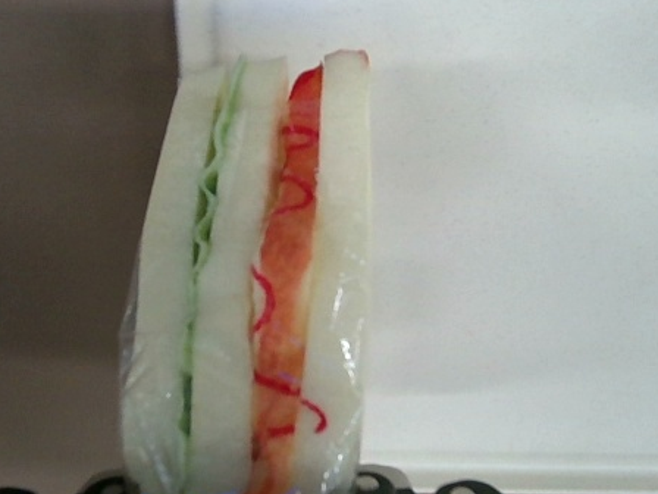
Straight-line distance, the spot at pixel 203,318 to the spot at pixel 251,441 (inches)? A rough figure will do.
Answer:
roughly 1 inch
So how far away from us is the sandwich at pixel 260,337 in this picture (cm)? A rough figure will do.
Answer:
About 12 centimeters.
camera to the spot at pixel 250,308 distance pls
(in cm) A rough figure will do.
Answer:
12 centimeters from the camera.
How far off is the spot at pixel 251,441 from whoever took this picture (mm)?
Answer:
Depth: 108 millimeters.
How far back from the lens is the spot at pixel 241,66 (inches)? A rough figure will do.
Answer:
6 inches from the camera.
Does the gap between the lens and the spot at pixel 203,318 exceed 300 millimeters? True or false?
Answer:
false
